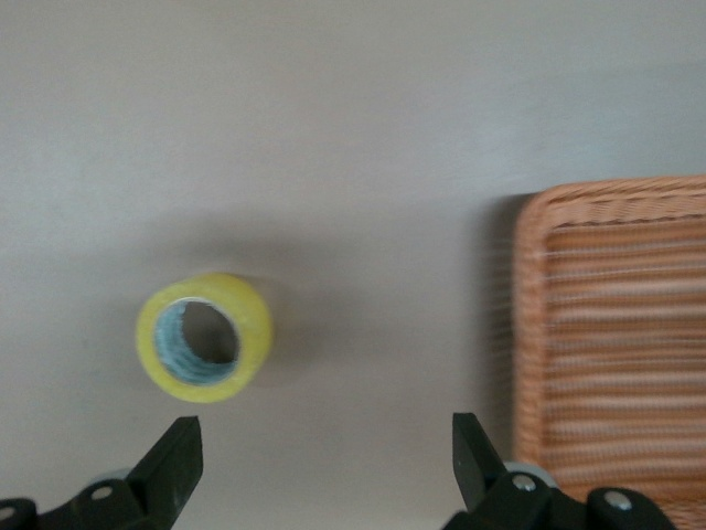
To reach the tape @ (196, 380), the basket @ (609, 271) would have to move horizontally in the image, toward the left.
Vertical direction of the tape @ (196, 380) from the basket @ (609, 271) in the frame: down
